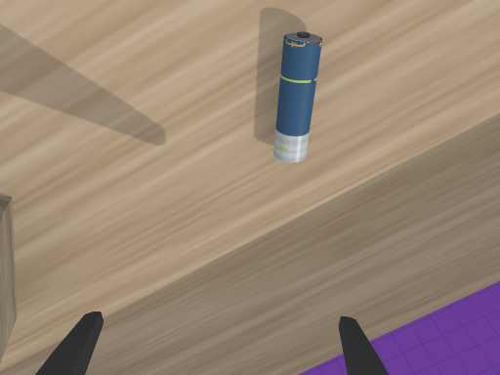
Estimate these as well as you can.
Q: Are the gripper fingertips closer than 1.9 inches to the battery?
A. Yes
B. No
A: B
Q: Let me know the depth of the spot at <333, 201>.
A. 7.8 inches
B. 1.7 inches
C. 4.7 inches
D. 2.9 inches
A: A
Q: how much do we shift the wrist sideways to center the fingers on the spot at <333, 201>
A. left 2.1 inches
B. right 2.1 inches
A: B
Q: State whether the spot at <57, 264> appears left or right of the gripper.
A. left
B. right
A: A
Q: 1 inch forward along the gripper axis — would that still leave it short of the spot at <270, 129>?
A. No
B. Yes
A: B
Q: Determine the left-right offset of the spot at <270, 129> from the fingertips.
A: right 0.8 inches
